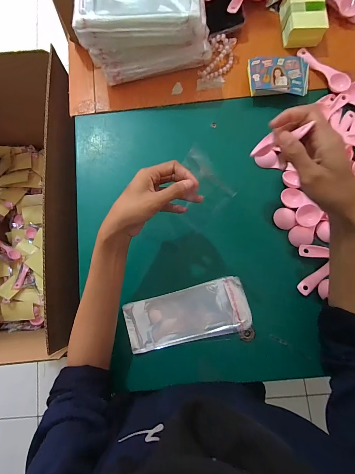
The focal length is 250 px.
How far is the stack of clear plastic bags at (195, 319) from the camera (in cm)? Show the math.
Edges: (127, 329), (247, 301)
Physical size across the view ~ 19.4 cm
Size in pixels = sqrt((247 - 127)**2 + (329 - 301)**2) = 123 px
Depth = focal length * physical size / size in pixels = 250 * 19.4 / 123 = 39.4 cm
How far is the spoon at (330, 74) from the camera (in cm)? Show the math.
Edges: (296, 53), (350, 86)
Physical size across the view ~ 11.4 cm
Size in pixels = sqrt((350 - 296)**2 + (86 - 53)**2) = 63 px
Depth = focal length * physical size / size in pixels = 250 * 11.4 / 63 = 45.2 cm
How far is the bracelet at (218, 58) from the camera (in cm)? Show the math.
Edges: (223, 33), (206, 80)
Physical size across the view ~ 9.2 cm
Size in pixels = sqrt((223 - 206)**2 + (80 - 33)**2) = 50 px
Depth = focal length * physical size / size in pixels = 250 * 9.2 / 50 = 46.0 cm
